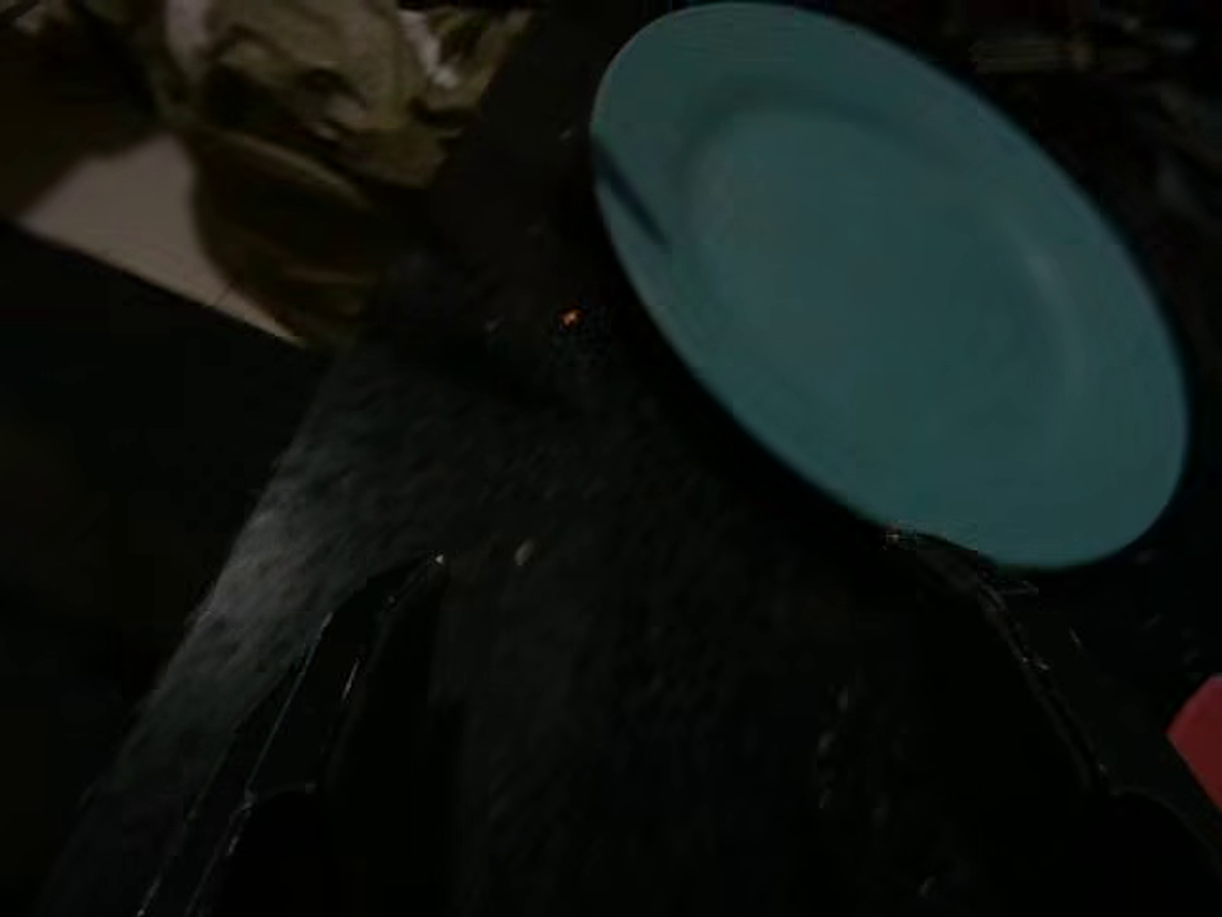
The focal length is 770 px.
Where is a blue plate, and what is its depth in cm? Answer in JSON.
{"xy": [900, 287], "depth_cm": 22.9}
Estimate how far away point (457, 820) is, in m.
0.125
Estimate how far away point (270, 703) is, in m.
0.079
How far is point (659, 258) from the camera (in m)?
0.182
